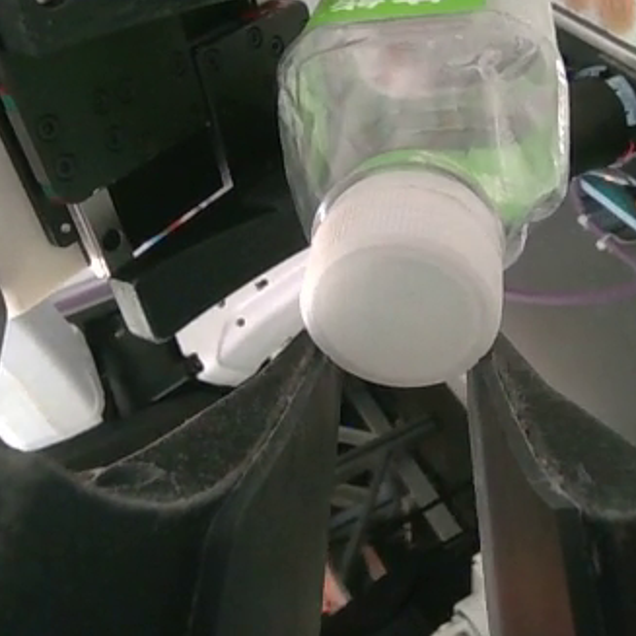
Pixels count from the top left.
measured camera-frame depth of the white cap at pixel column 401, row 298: 11.7 cm
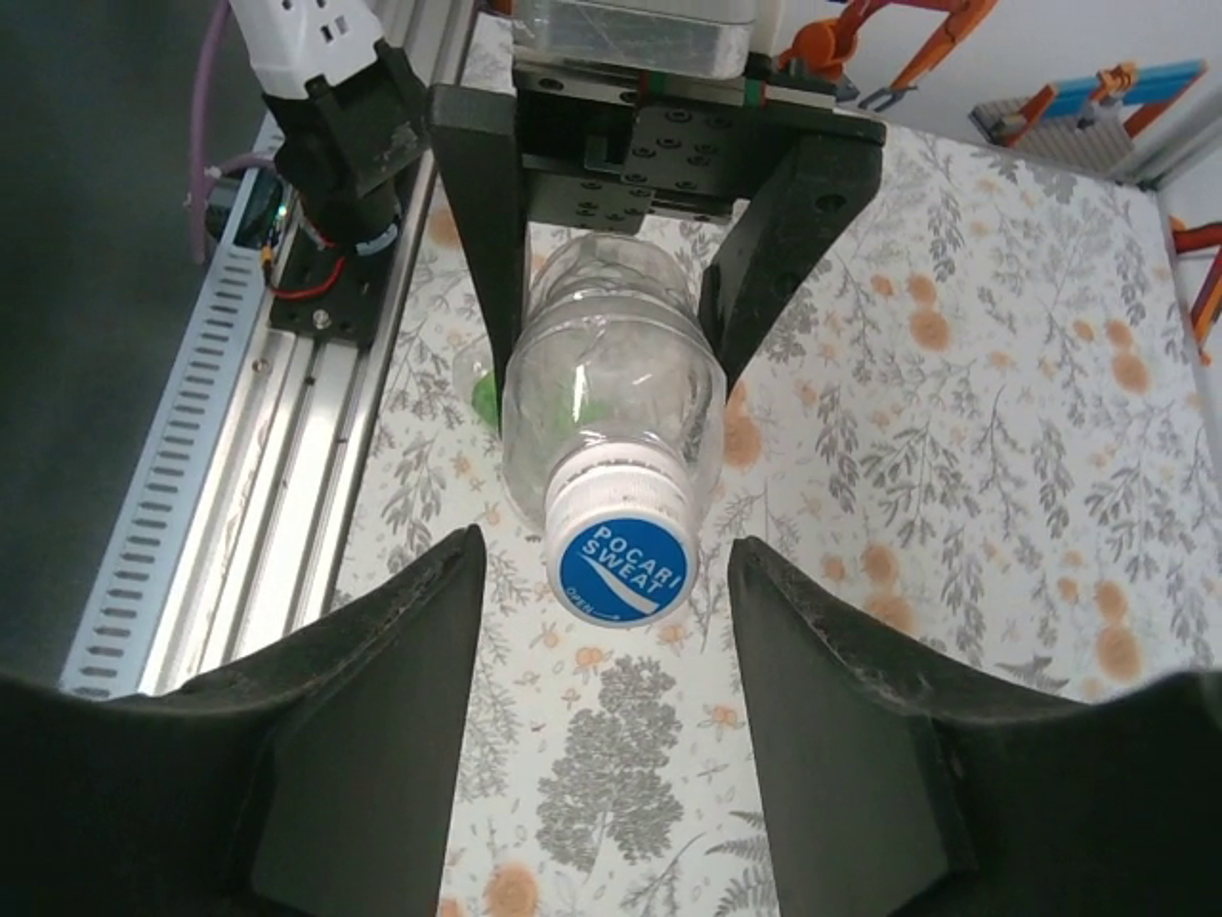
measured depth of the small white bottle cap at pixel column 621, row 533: 14.0 cm
